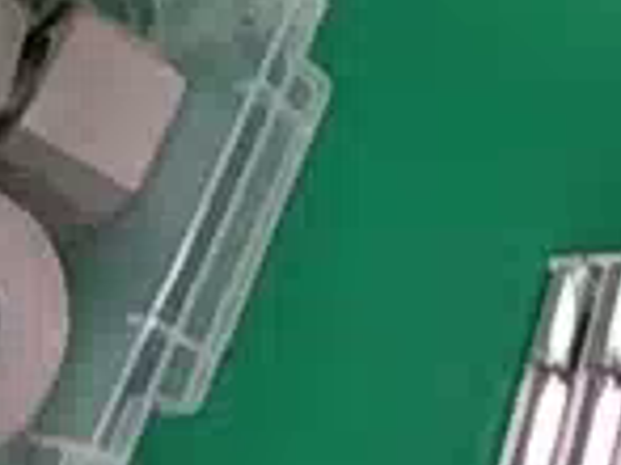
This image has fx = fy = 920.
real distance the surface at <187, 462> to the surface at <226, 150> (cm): 20.0
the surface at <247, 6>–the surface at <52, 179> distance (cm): 10.3
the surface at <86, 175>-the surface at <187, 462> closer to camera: surface at <86, 175>
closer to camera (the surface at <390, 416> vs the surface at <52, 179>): surface at <52, 179>
